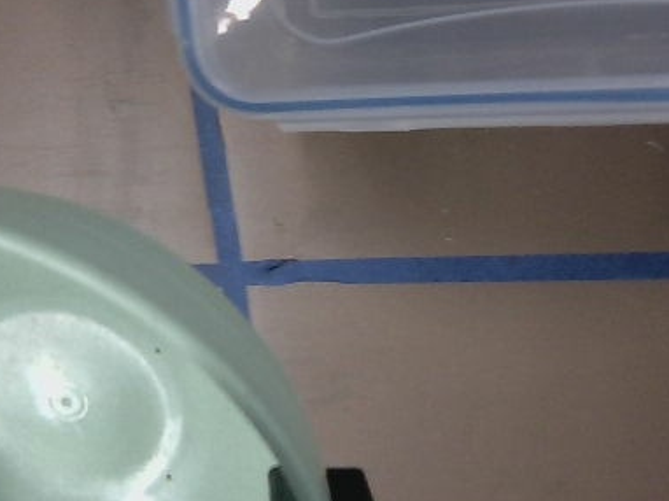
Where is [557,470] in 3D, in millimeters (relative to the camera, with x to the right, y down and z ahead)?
(83, 83, 318)

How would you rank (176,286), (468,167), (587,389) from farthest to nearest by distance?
1. (587,389)
2. (468,167)
3. (176,286)

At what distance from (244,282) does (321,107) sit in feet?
0.398

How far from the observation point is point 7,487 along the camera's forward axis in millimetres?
192

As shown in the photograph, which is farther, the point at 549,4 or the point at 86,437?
the point at 549,4

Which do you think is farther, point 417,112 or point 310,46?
point 310,46

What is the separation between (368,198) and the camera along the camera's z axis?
0.967 ft

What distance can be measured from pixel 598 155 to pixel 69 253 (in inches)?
8.05

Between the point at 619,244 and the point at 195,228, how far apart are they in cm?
15.1

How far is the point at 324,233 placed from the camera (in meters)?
0.301

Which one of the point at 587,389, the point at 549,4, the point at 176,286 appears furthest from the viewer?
the point at 587,389

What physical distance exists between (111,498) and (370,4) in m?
0.174

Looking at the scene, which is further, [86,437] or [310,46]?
[310,46]

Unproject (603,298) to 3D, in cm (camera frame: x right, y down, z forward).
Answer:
(9.3, 1.7, 29.4)

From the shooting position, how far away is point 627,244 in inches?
11.29

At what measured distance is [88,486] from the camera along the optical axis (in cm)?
19.4

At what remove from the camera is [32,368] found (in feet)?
0.608

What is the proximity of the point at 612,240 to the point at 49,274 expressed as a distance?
0.644 ft

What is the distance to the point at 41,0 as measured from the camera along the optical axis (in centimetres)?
28.7

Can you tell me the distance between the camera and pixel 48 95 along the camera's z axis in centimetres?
29.9

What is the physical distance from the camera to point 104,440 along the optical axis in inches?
7.58

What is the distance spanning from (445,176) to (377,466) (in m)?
0.122

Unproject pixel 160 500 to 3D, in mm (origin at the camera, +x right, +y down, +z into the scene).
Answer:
(-41, 59, 191)
